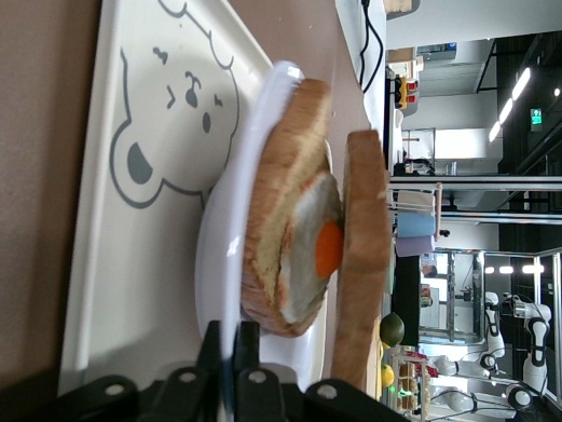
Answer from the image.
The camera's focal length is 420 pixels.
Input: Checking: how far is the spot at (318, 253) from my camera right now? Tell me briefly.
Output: The spot at (318, 253) lies at roughly 9.4 inches from the camera.
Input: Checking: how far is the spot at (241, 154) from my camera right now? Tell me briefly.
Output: The spot at (241, 154) lies at roughly 6.4 inches from the camera.
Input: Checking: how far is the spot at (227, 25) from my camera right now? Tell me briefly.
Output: The spot at (227, 25) lies at roughly 9.0 inches from the camera.
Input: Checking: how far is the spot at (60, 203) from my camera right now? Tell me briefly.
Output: The spot at (60, 203) lies at roughly 5.2 inches from the camera.
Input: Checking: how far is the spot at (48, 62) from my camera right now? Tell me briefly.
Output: The spot at (48, 62) lies at roughly 4.9 inches from the camera.
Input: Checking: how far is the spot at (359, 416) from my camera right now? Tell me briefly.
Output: The spot at (359, 416) lies at roughly 4.0 inches from the camera.
